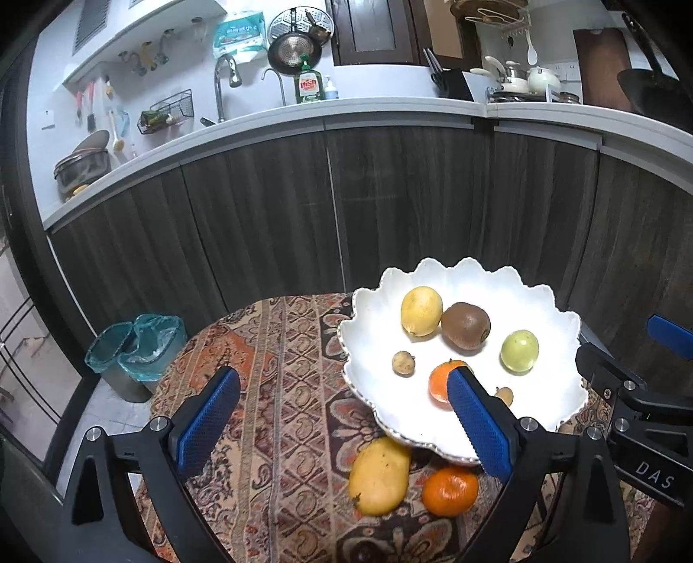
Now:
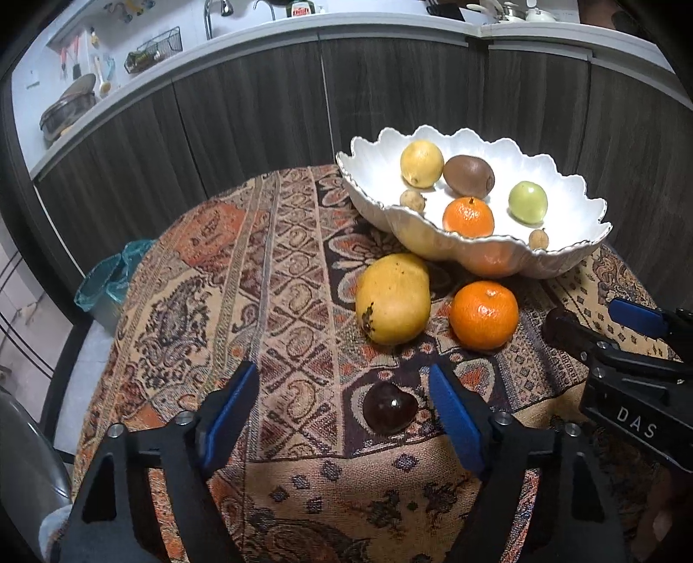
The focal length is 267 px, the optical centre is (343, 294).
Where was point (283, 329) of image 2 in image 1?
[292, 490]
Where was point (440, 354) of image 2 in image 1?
[412, 516]
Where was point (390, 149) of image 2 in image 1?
[391, 293]
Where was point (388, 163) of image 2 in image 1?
[390, 309]
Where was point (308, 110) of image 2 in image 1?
[314, 207]
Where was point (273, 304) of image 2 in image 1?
[283, 467]
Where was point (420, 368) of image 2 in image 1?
[394, 528]
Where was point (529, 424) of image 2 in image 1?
out of view
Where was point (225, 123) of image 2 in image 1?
[234, 215]
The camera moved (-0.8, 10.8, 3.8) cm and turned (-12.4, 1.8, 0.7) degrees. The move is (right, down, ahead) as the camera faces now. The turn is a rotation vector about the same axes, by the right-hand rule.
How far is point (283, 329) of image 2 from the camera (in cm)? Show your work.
In image 1: (292, 490)
Lens distortion: too large to triangulate
Depth ≈ 18.0 cm
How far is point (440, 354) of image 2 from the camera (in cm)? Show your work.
In image 1: (412, 516)
Lens distortion: too large to triangulate
Depth ≈ 15.8 cm
